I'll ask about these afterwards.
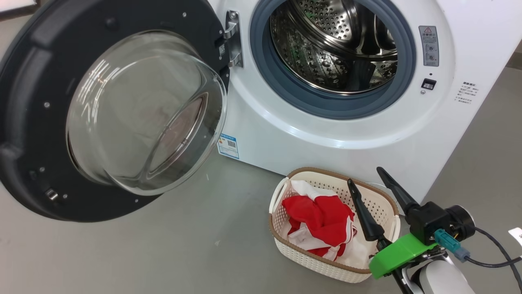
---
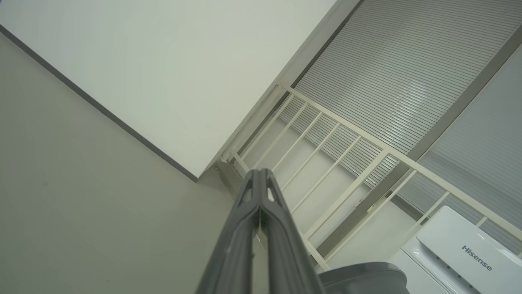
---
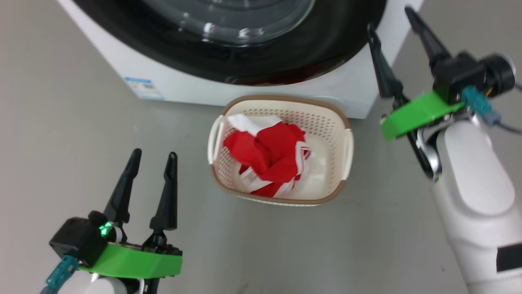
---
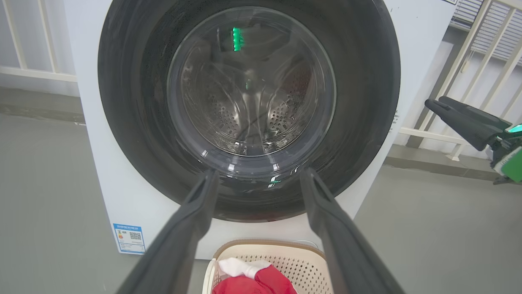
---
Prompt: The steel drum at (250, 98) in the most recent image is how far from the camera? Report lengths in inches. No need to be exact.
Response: 16 inches

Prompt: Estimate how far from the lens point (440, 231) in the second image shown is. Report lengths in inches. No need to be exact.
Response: 15 inches

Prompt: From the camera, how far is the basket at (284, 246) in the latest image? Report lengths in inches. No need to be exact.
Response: 20 inches

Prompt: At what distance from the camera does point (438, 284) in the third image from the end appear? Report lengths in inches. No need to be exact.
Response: 14 inches

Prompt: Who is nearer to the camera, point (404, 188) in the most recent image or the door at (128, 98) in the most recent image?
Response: The door at (128, 98) in the most recent image

